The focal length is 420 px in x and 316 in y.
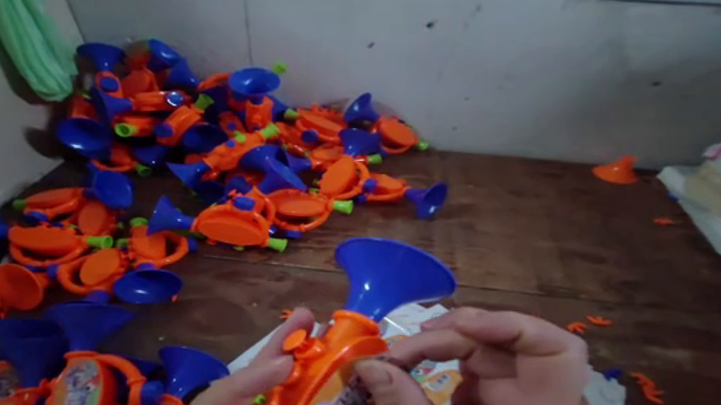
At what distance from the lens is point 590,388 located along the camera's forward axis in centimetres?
39.2

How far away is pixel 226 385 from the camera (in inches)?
5.42

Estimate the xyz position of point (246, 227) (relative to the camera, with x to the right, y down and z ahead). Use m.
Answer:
(-0.138, 0.041, 0.495)

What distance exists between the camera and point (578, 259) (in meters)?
0.578

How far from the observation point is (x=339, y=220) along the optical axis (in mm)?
608

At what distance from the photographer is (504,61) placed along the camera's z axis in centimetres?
70.6

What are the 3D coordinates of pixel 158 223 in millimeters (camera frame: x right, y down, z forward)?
(-230, 31, 457)

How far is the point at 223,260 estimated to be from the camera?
0.515m

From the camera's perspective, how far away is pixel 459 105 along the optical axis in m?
0.761

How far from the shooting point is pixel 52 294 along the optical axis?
16.15 inches

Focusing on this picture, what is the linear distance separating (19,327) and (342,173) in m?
0.462

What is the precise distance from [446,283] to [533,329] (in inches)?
2.39

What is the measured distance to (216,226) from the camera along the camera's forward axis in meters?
0.484

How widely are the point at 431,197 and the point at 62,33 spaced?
61.3 centimetres

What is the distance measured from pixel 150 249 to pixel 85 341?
0.604 ft

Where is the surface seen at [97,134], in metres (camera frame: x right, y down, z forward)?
(-0.383, -0.131, 0.599)

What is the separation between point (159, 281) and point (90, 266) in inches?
3.23
